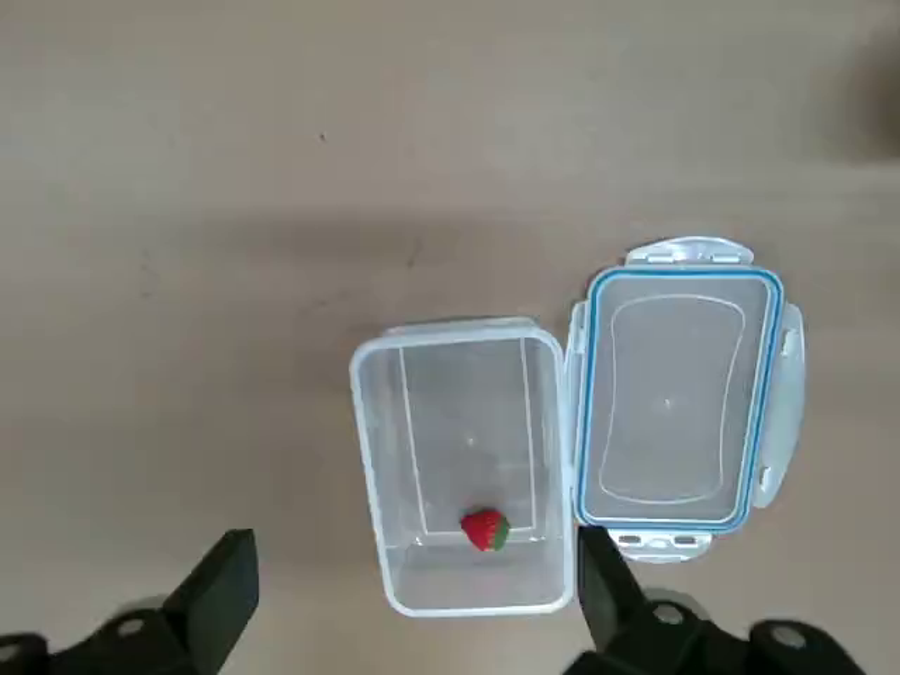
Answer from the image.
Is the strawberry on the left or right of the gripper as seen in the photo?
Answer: Right.
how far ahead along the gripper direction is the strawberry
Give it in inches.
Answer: 9.8 inches.
